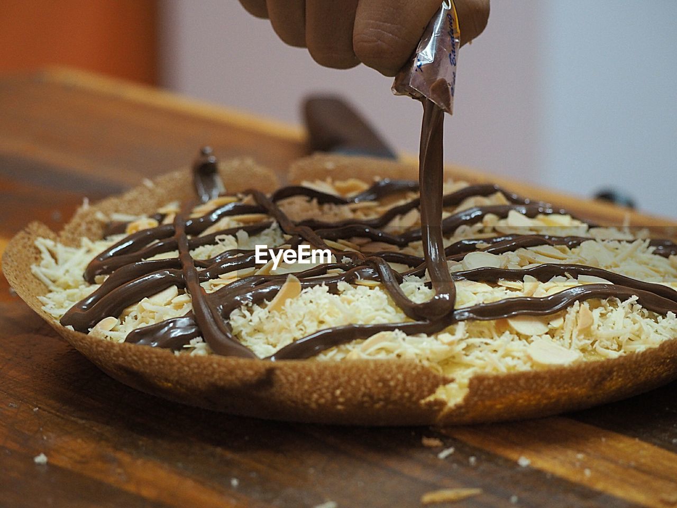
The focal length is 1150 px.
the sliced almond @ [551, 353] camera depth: 387 millimeters
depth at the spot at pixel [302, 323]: 394 millimeters
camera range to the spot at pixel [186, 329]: 396 millimeters
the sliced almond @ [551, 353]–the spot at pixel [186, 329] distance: 124 millimeters
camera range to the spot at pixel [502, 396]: 376 millimeters
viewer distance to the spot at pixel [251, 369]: 368 millimeters
